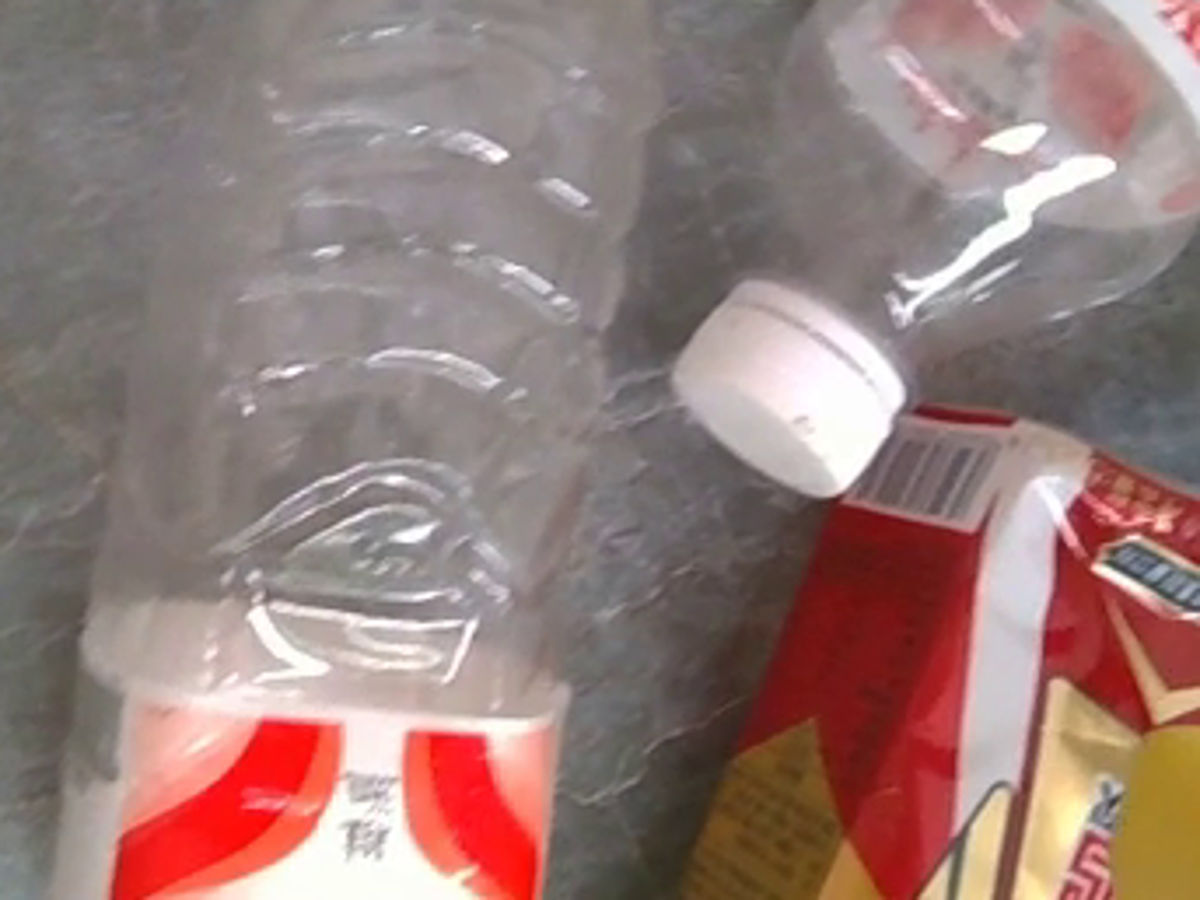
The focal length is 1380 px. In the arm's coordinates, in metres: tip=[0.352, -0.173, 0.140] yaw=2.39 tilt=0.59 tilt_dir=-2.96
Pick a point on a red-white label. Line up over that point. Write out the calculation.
Red-white label: pixel (327, 891)
Where the gripper would land: (205, 587)
Gap right in the image ≈ 0.014 m
Gap up in the image ≈ -0.037 m
Image right, in the arm's axes = (cos(yaw), sin(yaw)) = (cos(2.39), sin(2.39)) = (-0.731, 0.683)
Image up, in the arm's axes = (-sin(yaw), cos(yaw)) = (-0.683, -0.731)
Move = gap right × image right + gap up × image up = 0.014 × (-0.731, 0.683) + (-0.037) × (-0.683, -0.731) = (0.015, 0.037) m
Goal = tip + move = (0.352, -0.173) + (0.015, 0.037) = (0.367, -0.136) m
Length of the move = √(0.015² + 0.037²) = 0.040 m
Lined up already (within 0.02 m)? 0.040 ≥ 0.02, so no
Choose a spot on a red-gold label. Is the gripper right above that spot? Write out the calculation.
Red-gold label: pixel (991, 803)
Where the gripper would land: (205, 587)
Gap right in the image ≈ 0.113 m
Gap up in the image ≈ -0.040 m
Image right, in the arm's axes = (cos(yaw), sin(yaw)) = (cos(2.39), sin(2.39)) = (-0.731, 0.683)
Image up, in the arm's axes = (-sin(yaw), cos(yaw)) = (-0.683, -0.731)
Move = gap right × image right + gap up × image up = 0.113 × (-0.731, 0.683) + (-0.040) × (-0.683, -0.731) = (-0.055, 0.106) m
Goal = tip + move = (0.352, -0.173) + (-0.055, 0.106) = (0.297, -0.067) m
Length of the move = √((-0.055)² + 0.106²) = 0.119 m
Lined up (within 0.02 m)? 0.119 ≥ 0.02, so no
